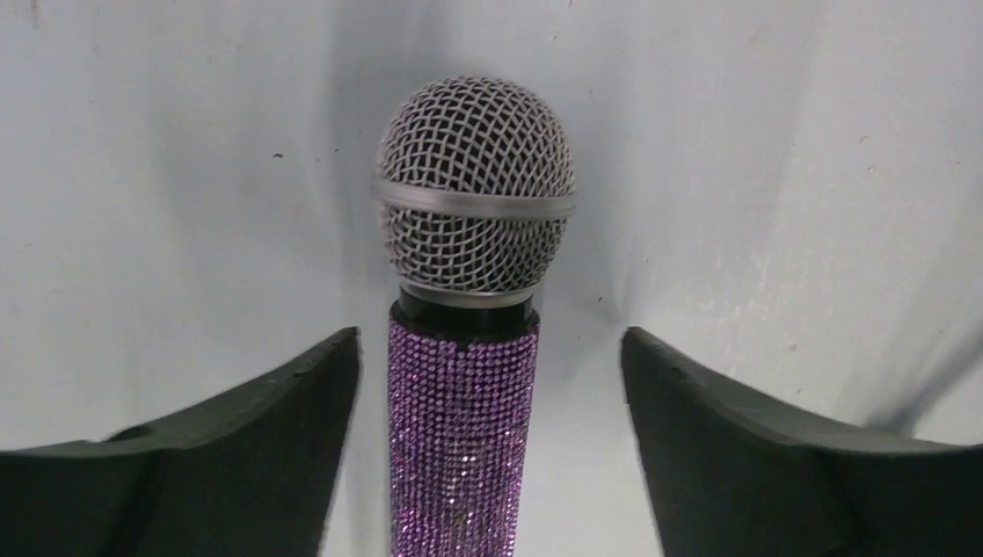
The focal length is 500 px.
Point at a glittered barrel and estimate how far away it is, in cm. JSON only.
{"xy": [459, 377], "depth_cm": 12.0}
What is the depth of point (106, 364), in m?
0.185
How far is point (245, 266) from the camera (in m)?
0.168
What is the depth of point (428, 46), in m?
0.143
